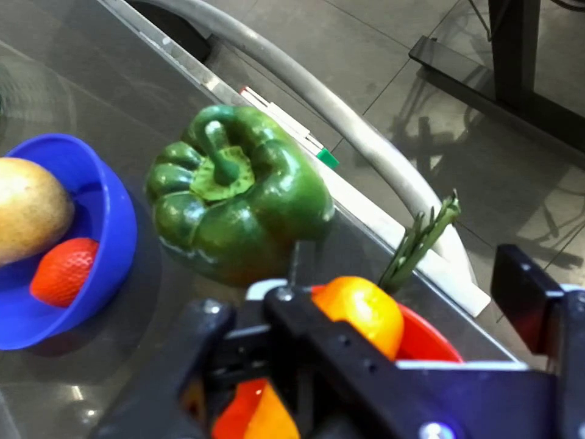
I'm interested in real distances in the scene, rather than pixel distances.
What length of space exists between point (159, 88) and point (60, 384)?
0.718 feet

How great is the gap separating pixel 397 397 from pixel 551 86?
3.998 ft

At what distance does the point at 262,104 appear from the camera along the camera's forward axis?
0.37 metres

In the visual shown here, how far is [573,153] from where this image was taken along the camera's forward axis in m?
1.01

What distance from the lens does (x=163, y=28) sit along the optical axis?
1.35 meters

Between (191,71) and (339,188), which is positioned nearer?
(339,188)

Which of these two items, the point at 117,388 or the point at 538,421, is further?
the point at 117,388

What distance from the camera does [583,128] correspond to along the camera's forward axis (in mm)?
955

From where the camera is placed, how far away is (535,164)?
1041mm

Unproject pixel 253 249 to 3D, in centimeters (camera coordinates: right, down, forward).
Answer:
(-1.6, 1.2, 18.8)

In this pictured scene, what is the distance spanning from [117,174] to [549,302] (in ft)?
0.98

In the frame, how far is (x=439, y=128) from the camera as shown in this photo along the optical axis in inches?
45.49

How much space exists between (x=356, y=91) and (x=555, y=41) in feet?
1.70

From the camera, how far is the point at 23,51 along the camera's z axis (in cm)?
43.1

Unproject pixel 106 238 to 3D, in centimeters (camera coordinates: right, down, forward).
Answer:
(-10.6, 1.1, 26.6)

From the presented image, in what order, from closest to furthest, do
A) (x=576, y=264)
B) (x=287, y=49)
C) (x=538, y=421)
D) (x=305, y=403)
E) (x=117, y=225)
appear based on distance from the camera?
1. (x=538, y=421)
2. (x=305, y=403)
3. (x=117, y=225)
4. (x=576, y=264)
5. (x=287, y=49)

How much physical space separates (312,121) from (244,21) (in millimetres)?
480

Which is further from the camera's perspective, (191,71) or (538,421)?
(191,71)

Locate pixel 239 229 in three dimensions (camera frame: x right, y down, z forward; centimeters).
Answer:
(-2.1, 0.4, 18.4)

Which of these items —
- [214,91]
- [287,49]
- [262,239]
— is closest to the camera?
[262,239]

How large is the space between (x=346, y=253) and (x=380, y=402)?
0.572 feet

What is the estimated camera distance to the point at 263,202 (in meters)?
0.18

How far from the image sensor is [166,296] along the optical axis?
29.4 centimetres
